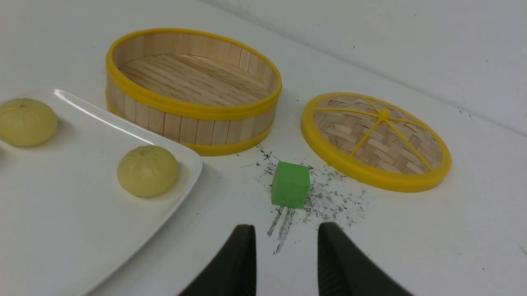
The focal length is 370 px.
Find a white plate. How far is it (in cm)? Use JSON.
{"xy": [77, 225], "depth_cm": 32.4}
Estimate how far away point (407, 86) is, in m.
0.75
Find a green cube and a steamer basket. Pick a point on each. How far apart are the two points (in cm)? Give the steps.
Green cube: at (291, 184), depth ≈ 38.6 cm
Steamer basket: at (194, 84), depth ≈ 51.6 cm
Difference across the image ≈ 18.0 cm
Depth difference = 51.6 − 38.6 = 13.0 cm
Straight-line distance = √(difference across the image² + depth difference²) = √(18.0² + 13.0²) = 22.2 cm
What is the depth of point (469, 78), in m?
0.69
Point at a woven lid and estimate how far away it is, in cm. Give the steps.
Pixel: (374, 142)
Edges: (304, 110), (446, 174)
Apparent size = √((446 − 304)² + (174 − 110)²) = 156 px
Actual size ≈ 21.0 cm
Depth = focal length × actual size ÷ apparent size = 370 × 21.0 ÷ 156 = 49.8 cm
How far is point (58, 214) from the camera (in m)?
0.33
